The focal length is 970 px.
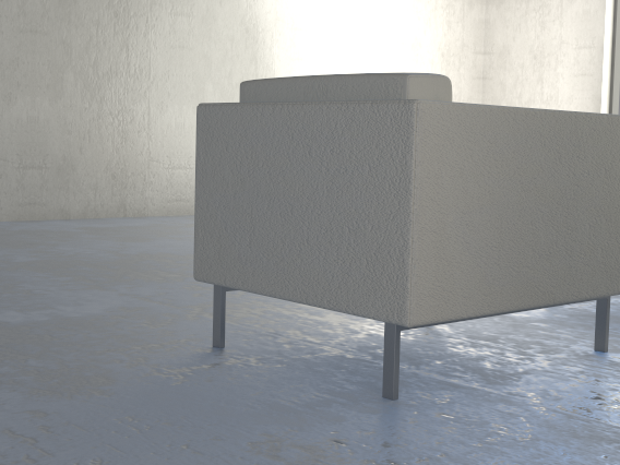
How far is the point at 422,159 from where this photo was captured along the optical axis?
184 centimetres

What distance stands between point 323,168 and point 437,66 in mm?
6064

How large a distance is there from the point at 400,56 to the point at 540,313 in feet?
16.1

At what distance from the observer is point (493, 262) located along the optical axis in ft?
6.58

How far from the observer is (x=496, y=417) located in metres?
1.82

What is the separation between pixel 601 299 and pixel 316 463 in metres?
1.15

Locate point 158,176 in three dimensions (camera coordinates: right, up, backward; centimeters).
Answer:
(-97, 36, -627)

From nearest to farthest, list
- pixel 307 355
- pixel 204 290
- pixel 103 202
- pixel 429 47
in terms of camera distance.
pixel 307 355, pixel 204 290, pixel 103 202, pixel 429 47

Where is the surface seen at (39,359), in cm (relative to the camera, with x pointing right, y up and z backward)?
(-61, -29, -222)

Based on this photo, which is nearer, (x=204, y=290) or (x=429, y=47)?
(x=204, y=290)

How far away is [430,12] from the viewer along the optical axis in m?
7.77

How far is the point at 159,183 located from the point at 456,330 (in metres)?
3.91

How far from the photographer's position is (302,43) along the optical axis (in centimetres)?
695

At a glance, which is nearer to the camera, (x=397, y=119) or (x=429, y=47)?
(x=397, y=119)

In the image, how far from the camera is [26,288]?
127 inches

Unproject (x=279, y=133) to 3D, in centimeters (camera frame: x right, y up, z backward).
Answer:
(-7, 22, -213)

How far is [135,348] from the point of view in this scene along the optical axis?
235 centimetres

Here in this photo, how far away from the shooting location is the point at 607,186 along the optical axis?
2.26 m

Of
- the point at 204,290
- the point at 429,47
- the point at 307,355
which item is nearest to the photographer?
the point at 307,355

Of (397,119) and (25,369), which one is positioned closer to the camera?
(397,119)

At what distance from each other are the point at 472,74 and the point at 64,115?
12.3ft

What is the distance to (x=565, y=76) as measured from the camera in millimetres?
7607

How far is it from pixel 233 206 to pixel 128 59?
4027 mm
